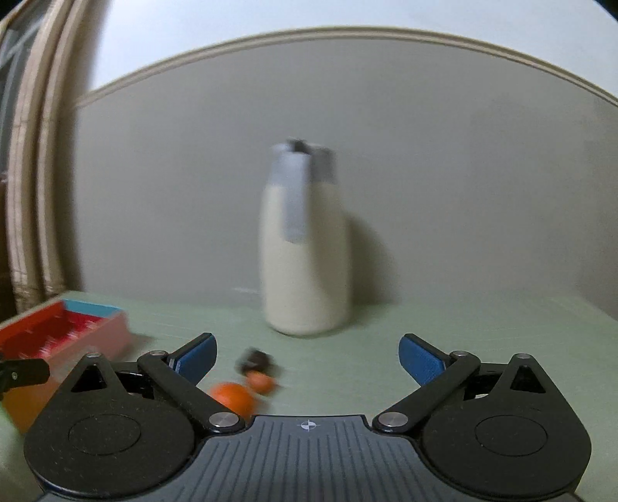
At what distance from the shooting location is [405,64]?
0.42 metres

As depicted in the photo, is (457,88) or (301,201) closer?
(301,201)

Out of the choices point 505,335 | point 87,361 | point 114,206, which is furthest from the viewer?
point 114,206

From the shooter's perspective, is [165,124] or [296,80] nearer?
[296,80]

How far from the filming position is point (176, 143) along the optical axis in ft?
1.71

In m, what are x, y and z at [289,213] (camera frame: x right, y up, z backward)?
(-0.018, 0.060, -0.315)

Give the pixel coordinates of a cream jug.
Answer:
(305,247)

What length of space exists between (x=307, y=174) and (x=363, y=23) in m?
0.43

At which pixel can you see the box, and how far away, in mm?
(93, 336), 277 mm

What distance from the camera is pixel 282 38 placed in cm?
44.4

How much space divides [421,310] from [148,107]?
706 mm

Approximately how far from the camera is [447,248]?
19.16 inches

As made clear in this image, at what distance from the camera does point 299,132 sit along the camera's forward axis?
0.48m

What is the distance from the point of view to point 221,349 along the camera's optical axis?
36.6 centimetres

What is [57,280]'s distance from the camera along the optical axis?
574 mm

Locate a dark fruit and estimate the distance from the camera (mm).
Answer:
(257, 361), 291 mm

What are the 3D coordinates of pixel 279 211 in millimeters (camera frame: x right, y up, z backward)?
(-34, 72, -363)

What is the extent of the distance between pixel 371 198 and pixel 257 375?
35.6cm

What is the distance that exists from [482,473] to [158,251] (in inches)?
25.65

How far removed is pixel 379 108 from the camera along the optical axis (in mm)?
453
